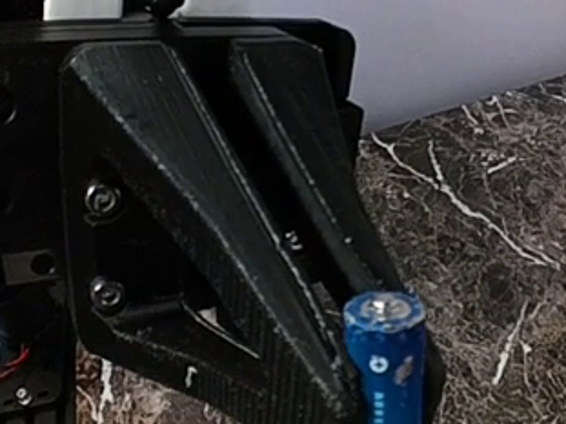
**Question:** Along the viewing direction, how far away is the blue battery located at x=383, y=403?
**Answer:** About 7.7 cm.

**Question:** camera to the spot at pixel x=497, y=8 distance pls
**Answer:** The depth is 72.0 cm.

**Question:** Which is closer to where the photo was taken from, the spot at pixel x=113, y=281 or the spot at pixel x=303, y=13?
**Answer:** Going with the spot at pixel x=113, y=281.

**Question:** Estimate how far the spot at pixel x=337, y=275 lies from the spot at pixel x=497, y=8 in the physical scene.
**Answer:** My estimate is 72.6 cm.

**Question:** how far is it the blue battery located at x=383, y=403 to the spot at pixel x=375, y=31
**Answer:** Somewhere around 67.4 cm.

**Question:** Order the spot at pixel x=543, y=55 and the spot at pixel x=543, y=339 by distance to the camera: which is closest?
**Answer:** It looks like the spot at pixel x=543, y=339 is nearer.

